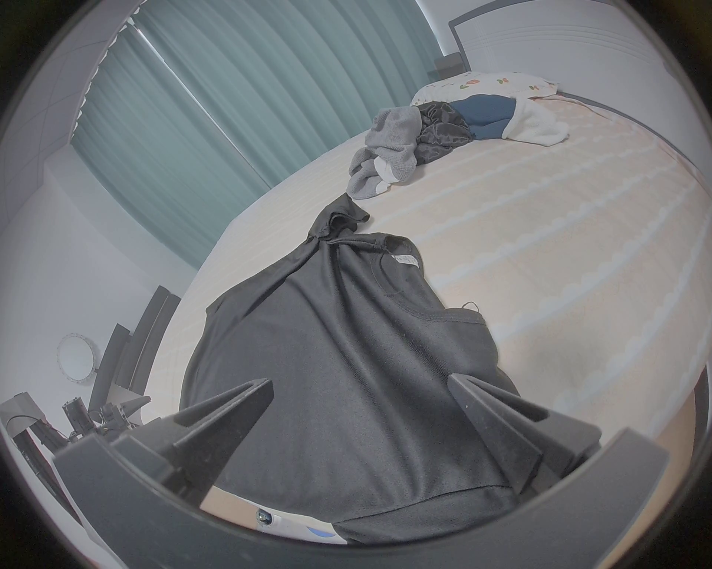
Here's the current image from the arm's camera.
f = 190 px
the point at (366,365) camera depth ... 6.9 inches
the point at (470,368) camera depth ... 4.7 inches
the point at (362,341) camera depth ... 7.7 inches
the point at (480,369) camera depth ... 4.5 inches
